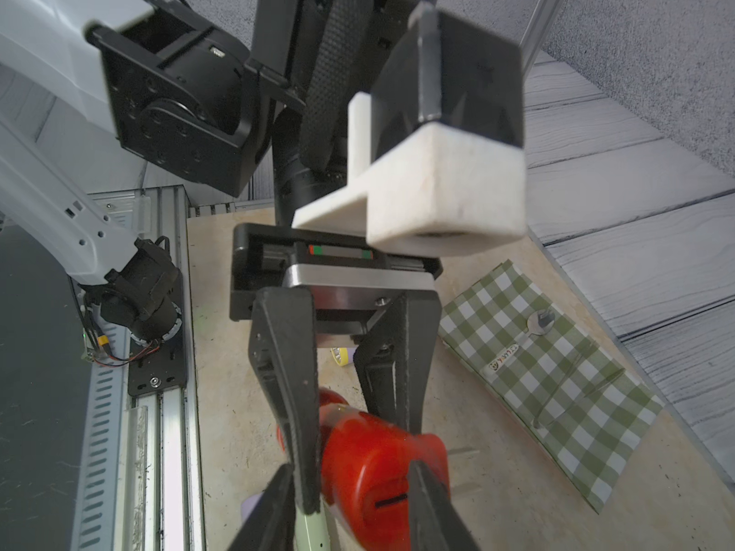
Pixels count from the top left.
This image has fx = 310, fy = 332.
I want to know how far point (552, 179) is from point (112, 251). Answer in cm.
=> 76.0 cm
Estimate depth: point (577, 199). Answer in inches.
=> 24.8 in
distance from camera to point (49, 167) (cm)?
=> 27.4 cm
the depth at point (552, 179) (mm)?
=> 669 mm
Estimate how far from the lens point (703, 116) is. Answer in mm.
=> 467 mm
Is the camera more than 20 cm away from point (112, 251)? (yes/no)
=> yes
